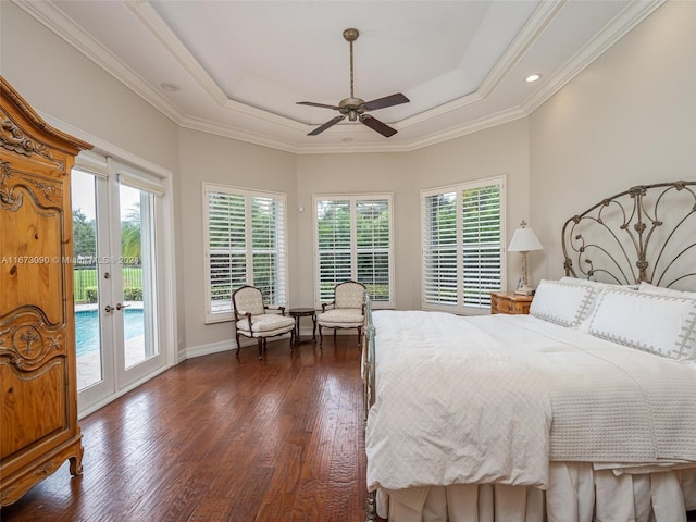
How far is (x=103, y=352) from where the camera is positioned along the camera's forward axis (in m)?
3.15

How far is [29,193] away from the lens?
1778mm

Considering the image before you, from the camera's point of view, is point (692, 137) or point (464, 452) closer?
point (464, 452)

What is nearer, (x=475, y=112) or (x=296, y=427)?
(x=296, y=427)

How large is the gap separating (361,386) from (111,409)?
2.36 m

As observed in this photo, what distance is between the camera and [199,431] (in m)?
2.60

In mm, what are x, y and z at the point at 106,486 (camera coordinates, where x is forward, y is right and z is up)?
(1979, -1460, -1361)

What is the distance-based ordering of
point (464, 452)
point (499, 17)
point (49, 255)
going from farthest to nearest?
1. point (499, 17)
2. point (49, 255)
3. point (464, 452)

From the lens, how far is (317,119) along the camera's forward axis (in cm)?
489

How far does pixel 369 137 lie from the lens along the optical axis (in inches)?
205

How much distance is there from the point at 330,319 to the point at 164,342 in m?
2.20

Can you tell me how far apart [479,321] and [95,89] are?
411 cm

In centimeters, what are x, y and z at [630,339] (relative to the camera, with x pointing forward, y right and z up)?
(206, 177, -50)

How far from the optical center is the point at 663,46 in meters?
2.47

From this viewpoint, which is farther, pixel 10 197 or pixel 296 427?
pixel 296 427

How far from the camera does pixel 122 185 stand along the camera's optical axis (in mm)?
3486

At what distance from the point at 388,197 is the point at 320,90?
6.43ft

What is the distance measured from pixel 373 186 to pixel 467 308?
247 centimetres

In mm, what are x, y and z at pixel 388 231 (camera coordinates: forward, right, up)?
(5543, 689, 505)

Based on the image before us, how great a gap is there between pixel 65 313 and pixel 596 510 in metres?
3.10

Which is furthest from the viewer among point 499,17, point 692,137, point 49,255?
point 499,17

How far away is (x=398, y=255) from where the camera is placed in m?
5.55

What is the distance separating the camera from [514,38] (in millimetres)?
3143
